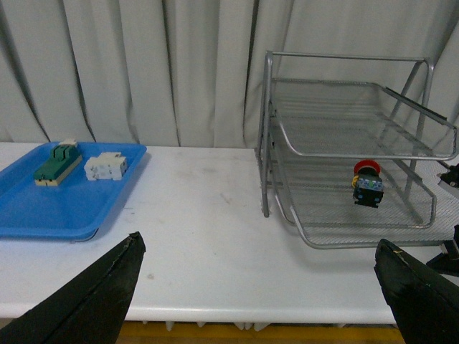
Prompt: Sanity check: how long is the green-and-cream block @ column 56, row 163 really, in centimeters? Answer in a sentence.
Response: In the real world, the longest dimension of the green-and-cream block @ column 56, row 163 is about 12.3 cm.

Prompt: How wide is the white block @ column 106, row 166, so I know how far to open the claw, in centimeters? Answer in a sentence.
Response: Width-wise, the white block @ column 106, row 166 comes in at 8.5 cm.

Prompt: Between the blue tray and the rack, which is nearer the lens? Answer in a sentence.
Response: Comparing the rack with the blue tray, the nearer to the camera is the blue tray.

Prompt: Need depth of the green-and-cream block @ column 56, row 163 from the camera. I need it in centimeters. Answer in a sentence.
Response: In this image, the depth of the green-and-cream block @ column 56, row 163 is roughly 60.6 cm.

